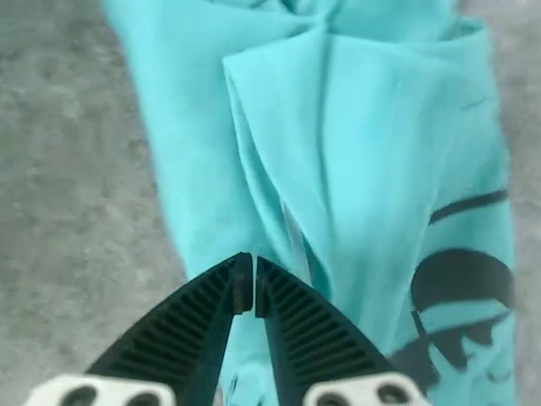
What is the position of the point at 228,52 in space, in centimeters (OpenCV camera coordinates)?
(-1.7, -4.9, 12.5)

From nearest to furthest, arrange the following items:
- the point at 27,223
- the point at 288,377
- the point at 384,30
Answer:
the point at 288,377 < the point at 384,30 < the point at 27,223

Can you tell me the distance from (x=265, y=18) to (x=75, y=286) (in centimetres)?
12.9

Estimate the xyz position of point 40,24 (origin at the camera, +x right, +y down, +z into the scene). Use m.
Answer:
(-0.078, -0.059, 0.125)

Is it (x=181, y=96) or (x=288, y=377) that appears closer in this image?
(x=288, y=377)

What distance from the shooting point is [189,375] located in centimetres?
8.1

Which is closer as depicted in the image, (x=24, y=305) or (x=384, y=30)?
(x=384, y=30)

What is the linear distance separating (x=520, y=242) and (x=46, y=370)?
217 millimetres

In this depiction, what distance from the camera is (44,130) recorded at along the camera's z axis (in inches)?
5.38

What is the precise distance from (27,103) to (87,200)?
0.128 feet

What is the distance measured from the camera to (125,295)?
0.162 m

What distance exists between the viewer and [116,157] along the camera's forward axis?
14.1 cm

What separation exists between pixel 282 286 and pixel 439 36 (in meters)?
0.095

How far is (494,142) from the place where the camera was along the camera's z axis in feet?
0.459

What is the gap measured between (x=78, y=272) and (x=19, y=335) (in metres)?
0.043

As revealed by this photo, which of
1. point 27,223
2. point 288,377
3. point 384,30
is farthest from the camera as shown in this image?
point 27,223

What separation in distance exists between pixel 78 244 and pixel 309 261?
9.2 cm

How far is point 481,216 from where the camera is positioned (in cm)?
14.8

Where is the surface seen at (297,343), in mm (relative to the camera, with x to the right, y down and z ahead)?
(4, 34, 91)

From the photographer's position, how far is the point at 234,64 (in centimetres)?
12.5

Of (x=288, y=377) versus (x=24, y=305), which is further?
(x=24, y=305)

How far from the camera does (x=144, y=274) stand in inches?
6.26

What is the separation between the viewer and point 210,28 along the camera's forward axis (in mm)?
122
